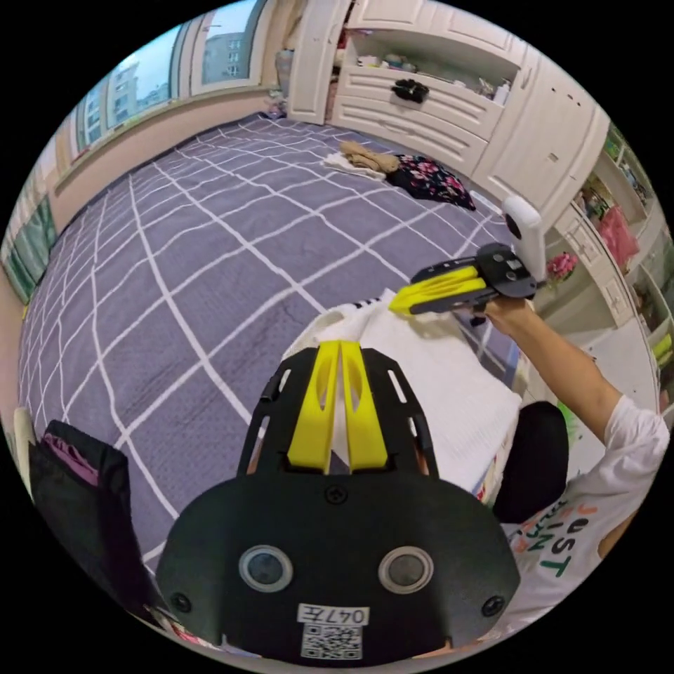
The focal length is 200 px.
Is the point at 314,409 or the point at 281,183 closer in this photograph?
the point at 314,409

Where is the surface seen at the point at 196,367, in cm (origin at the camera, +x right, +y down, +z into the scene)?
(-19.2, 3.5, 22.2)

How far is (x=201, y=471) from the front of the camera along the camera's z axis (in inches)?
6.75

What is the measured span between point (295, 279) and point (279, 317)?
75 mm

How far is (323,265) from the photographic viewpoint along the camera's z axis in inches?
13.02

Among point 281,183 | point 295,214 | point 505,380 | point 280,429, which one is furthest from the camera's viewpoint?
point 281,183

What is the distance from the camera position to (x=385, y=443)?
66 millimetres

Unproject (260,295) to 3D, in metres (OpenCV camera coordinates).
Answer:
(-0.122, -0.071, 0.283)

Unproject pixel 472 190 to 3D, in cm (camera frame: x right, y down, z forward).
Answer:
(66.7, -75.2, 67.0)

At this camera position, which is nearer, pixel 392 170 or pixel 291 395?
pixel 291 395

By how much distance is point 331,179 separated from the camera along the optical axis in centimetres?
49.7

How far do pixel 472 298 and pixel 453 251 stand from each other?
374 mm

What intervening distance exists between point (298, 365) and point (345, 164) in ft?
2.55

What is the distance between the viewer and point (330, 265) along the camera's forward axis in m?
0.33

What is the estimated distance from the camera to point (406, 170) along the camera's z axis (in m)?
0.56

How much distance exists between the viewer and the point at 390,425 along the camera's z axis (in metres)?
0.07

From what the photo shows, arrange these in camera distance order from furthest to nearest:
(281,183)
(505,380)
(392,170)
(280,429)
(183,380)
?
(392,170)
(281,183)
(505,380)
(183,380)
(280,429)

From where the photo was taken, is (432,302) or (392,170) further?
(392,170)

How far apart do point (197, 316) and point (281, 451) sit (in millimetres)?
283

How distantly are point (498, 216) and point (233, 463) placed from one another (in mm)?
1215

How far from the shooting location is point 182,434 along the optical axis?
18.3 centimetres

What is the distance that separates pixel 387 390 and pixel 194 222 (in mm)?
549

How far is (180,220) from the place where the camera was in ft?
1.12
